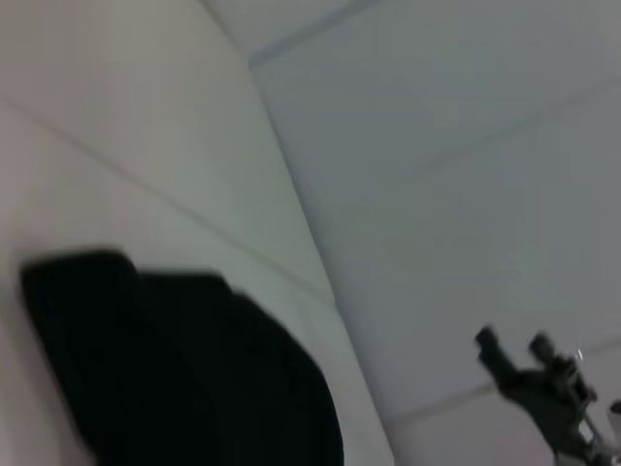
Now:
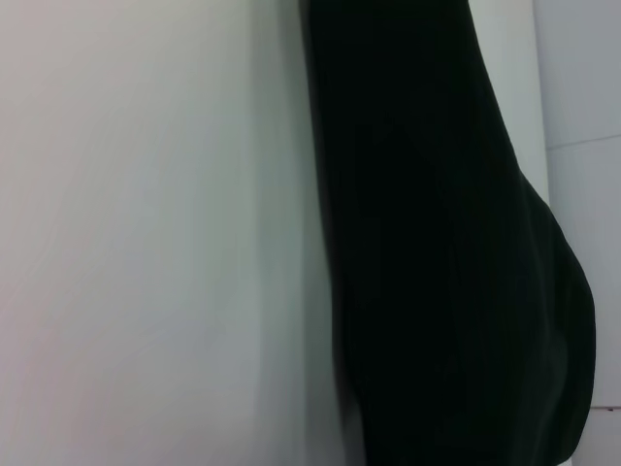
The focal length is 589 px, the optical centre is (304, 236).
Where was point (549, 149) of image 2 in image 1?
[312, 216]
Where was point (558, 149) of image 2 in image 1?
[318, 214]
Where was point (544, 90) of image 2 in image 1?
[295, 169]
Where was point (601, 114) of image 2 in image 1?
[340, 180]
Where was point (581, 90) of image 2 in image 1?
[322, 164]
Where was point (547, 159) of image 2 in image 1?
[312, 225]
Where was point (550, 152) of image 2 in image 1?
[313, 219]
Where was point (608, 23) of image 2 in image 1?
[327, 107]
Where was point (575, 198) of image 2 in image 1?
[341, 251]
